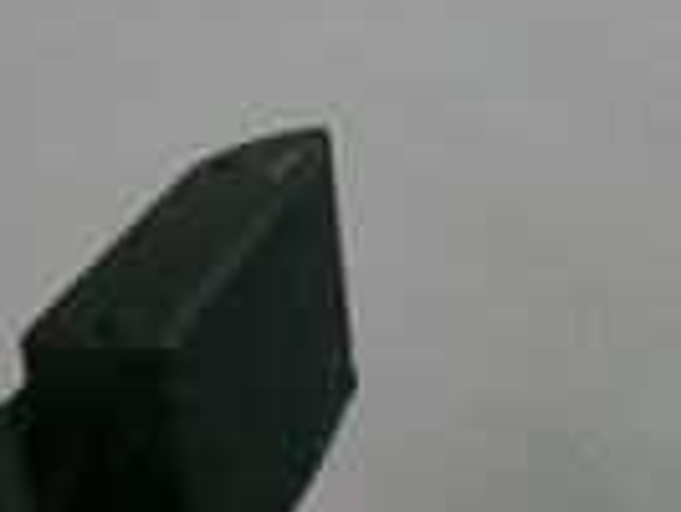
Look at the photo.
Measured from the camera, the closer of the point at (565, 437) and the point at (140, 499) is the point at (140, 499).
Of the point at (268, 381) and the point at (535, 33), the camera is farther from the point at (535, 33).
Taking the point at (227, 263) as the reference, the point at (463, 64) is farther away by 0.117 m.
